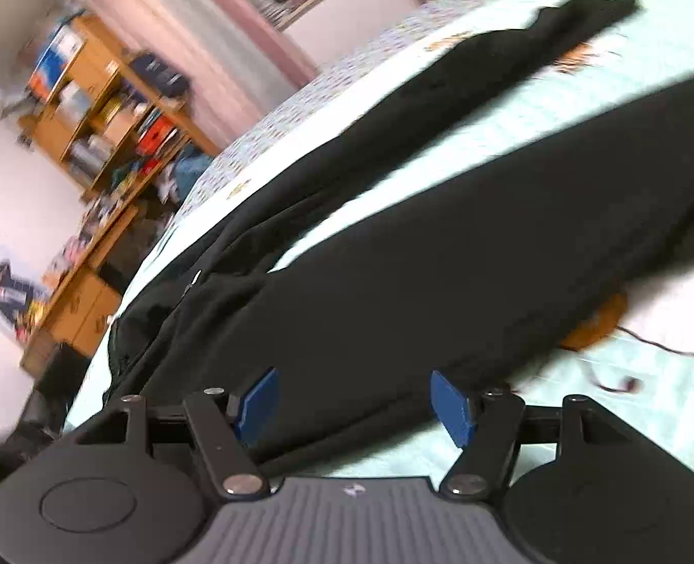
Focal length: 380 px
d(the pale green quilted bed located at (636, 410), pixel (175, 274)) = 0.56 m
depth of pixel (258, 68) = 2.07 m
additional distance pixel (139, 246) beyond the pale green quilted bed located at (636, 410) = 2.04 m
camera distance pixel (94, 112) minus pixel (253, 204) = 1.52 m
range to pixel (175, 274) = 0.53 m
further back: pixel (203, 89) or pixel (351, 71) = Pixel (203, 89)
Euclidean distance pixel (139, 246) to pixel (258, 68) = 1.34 m
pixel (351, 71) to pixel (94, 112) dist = 1.96 m
